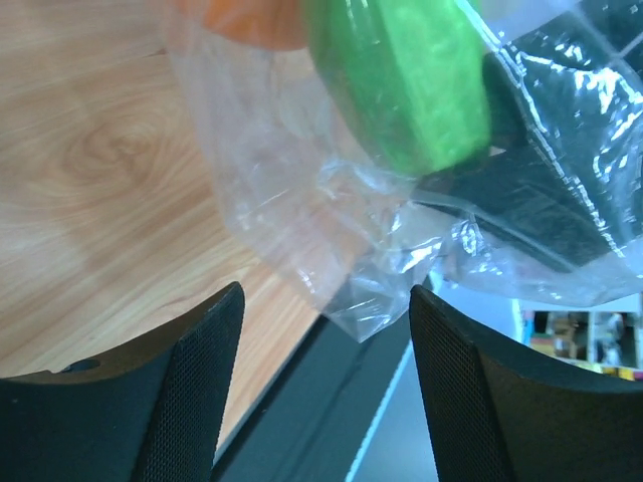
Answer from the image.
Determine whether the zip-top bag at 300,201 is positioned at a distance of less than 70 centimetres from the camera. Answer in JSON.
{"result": true}
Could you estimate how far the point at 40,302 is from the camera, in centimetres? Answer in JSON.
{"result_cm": 15.5}
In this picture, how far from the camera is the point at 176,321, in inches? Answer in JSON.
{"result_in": 4.1}
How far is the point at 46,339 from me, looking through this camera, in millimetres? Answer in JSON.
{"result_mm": 156}
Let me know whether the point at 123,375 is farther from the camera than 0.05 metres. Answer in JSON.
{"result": true}
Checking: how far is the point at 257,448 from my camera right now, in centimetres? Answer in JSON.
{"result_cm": 24.5}
